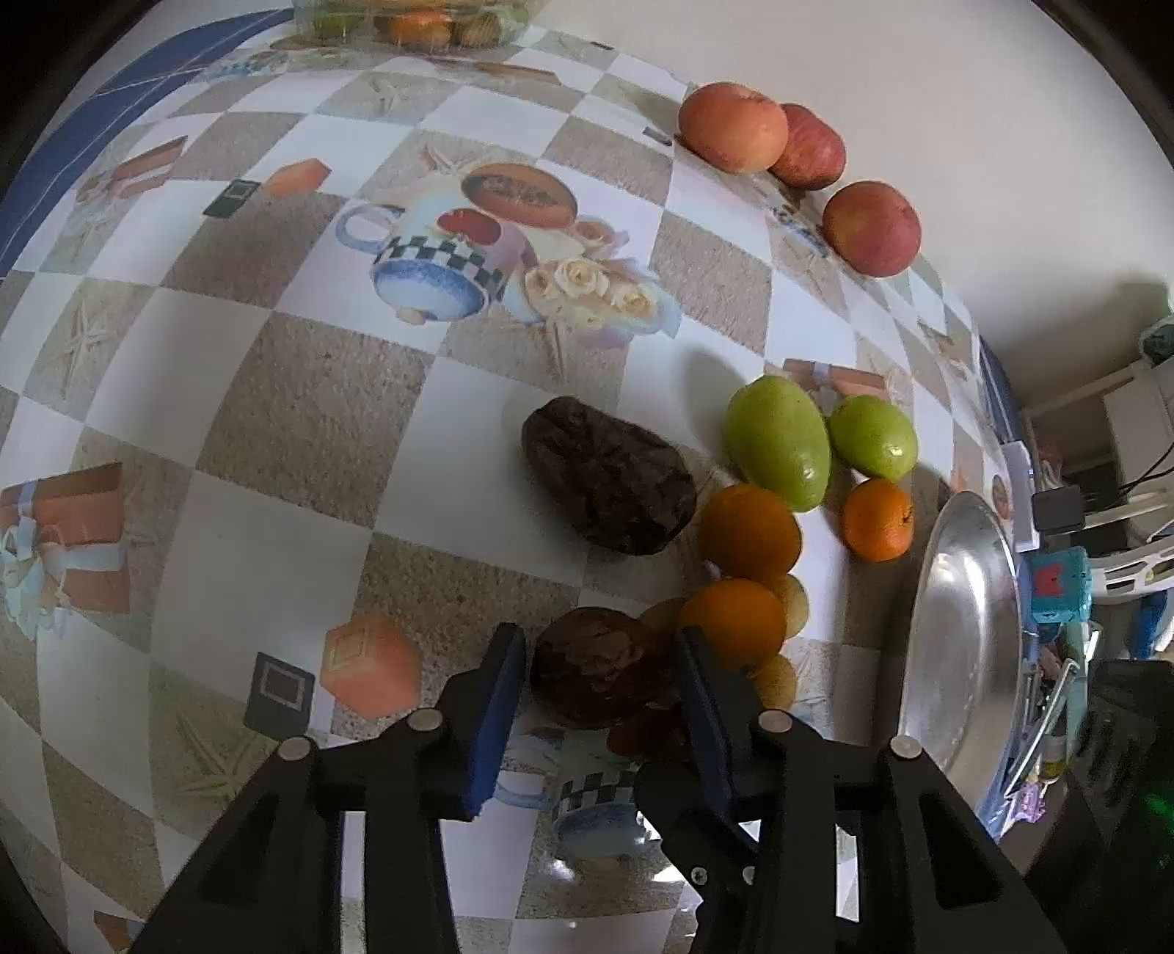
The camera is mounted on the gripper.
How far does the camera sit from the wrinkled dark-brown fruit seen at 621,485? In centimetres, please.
About 12.3 centimetres
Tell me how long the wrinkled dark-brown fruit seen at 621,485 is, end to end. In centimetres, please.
About 5.5 centimetres
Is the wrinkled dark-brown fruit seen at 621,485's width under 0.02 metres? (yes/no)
No
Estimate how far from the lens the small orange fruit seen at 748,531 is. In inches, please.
About 5.5 inches
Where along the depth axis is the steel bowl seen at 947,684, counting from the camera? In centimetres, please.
About 22.9 centimetres
